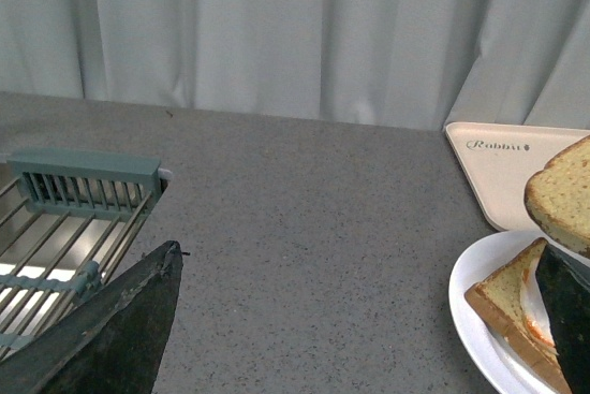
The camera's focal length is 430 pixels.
Relative to my fingertips, how far to the side is the egg slice at (536, 321)? [mm] Should be 166mm right.
Could you estimate how far the egg slice at (536, 321) is from the camera? [mm] Approximately 339mm.
Report the horizontal and vertical correction that brings the gripper in line with the plate at (522, 389). [mm] Shift it 143mm right and 226mm down.
Robot, how far forward along the gripper's pointing direction is the plate at (522, 389) from your fingertips? [mm] Still 115mm.
Up or down from the gripper's aim in the wrist cam: how far to the egg slice at (536, 321)? [mm] Approximately 202mm down.
